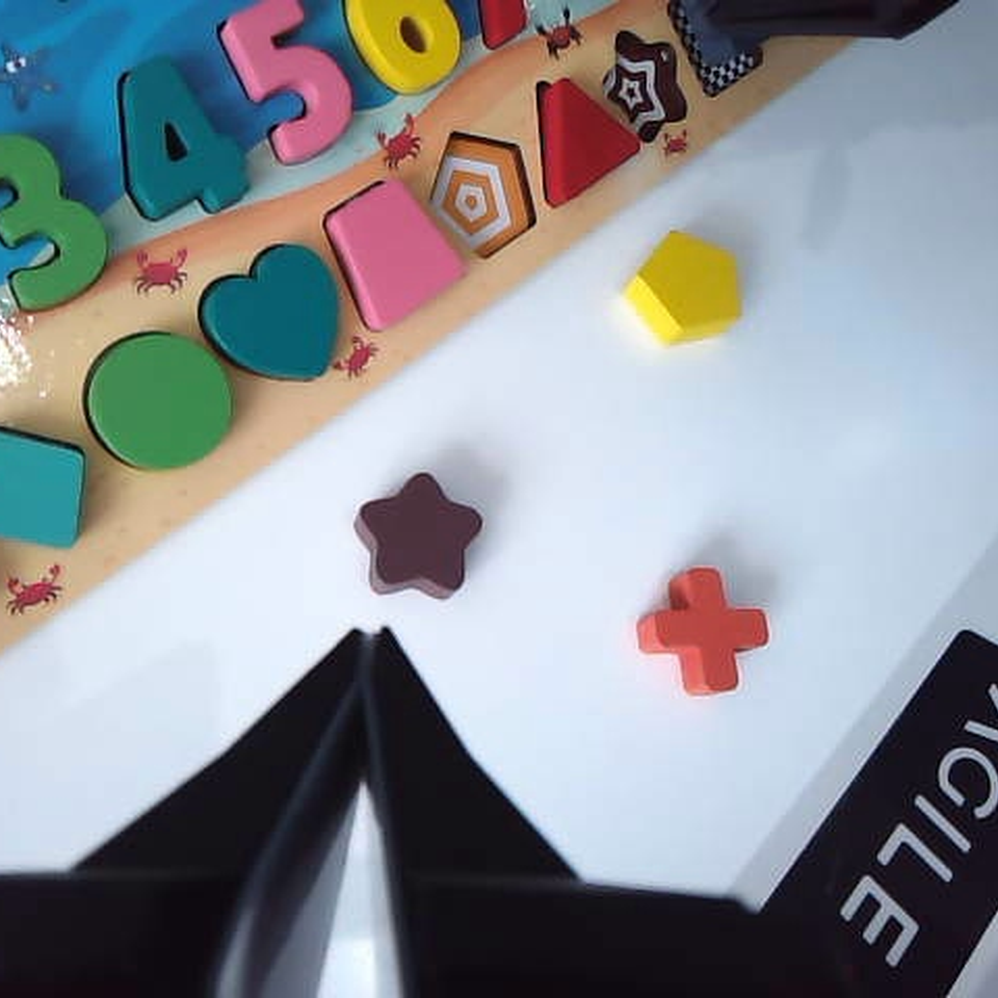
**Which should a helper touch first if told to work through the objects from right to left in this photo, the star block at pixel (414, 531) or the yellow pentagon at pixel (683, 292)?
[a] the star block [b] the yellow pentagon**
b

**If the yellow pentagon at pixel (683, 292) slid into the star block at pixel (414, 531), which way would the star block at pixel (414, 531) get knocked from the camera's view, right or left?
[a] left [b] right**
a

